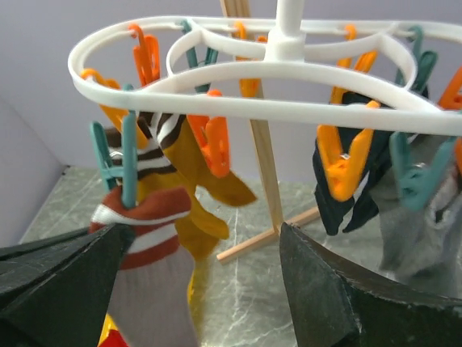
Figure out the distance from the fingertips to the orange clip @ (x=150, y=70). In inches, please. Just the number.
6.9
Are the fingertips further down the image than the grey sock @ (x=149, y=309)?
no
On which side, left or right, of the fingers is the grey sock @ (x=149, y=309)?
left
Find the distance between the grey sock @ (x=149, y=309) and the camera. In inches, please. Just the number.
8.3
